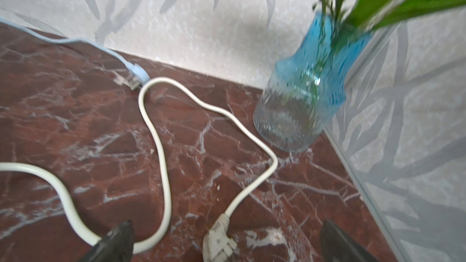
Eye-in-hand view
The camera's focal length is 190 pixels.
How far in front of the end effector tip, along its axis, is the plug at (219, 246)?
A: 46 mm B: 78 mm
A: 46 mm

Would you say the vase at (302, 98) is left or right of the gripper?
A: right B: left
A: right

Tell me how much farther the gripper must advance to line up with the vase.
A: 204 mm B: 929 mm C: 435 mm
A: 204 mm

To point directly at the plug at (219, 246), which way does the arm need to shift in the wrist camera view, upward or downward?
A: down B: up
A: down

